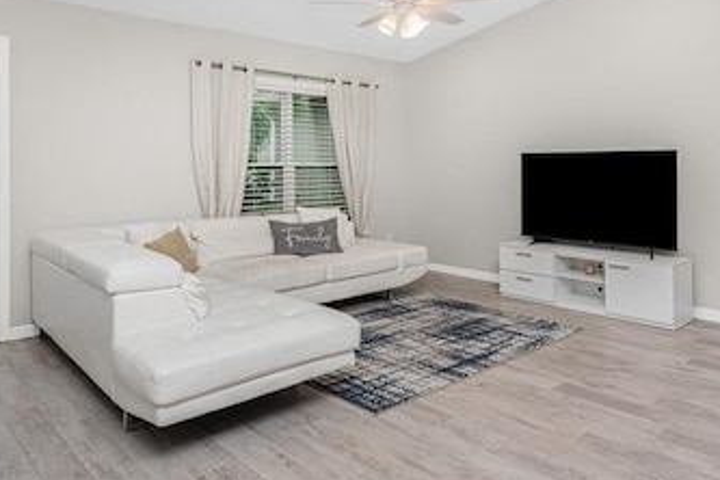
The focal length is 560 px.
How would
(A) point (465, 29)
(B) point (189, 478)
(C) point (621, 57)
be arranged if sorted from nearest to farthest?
1. (B) point (189, 478)
2. (C) point (621, 57)
3. (A) point (465, 29)

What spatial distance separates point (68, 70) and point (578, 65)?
14.6 feet

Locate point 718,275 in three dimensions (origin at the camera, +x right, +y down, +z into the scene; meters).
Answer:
(2.88, 0.24, 4.55)

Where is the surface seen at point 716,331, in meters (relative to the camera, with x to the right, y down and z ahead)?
(2.69, 0.65, 4.35)

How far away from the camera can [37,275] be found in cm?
398

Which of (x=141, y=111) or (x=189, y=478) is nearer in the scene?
(x=189, y=478)

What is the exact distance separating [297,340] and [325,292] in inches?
74.1

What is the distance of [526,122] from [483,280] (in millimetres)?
1752

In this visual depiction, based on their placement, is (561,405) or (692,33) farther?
(692,33)

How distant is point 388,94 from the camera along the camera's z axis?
21.8 feet

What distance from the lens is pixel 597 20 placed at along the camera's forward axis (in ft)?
16.0

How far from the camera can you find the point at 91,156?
438 centimetres

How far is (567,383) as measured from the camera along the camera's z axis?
133 inches

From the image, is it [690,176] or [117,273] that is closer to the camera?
[117,273]

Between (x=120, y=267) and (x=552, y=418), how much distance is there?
2.27 meters

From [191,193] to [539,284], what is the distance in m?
3.27

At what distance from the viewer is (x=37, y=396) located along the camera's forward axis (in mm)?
3214

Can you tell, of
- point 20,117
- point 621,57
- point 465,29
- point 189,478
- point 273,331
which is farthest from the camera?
point 465,29

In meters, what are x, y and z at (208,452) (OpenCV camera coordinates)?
(-0.67, 0.91, 2.66)

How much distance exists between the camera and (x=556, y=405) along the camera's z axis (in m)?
3.10

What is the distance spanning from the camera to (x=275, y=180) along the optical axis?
5822 mm

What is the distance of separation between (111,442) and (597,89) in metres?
4.66

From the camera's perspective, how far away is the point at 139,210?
472 centimetres
